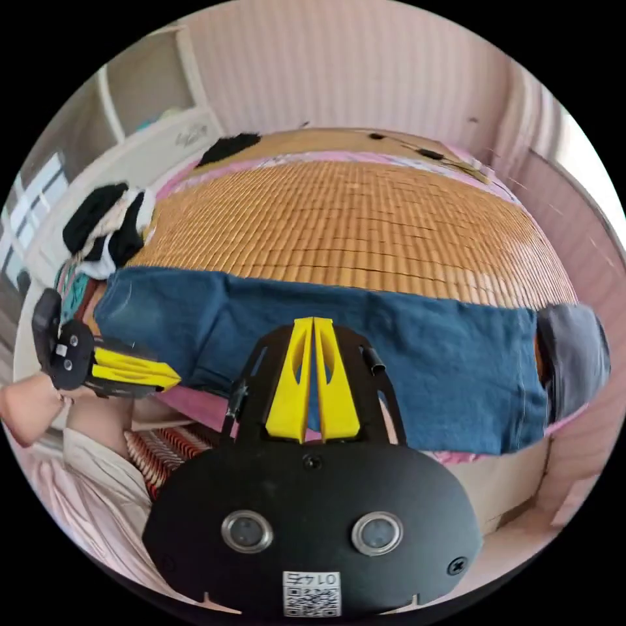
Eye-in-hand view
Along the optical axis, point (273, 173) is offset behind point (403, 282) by 0.301 m.
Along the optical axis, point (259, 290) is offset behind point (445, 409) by 0.111 m.
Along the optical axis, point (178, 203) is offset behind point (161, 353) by 0.381 m.
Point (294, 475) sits 0.041 m from the camera.
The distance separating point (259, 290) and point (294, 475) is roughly 0.303 m.
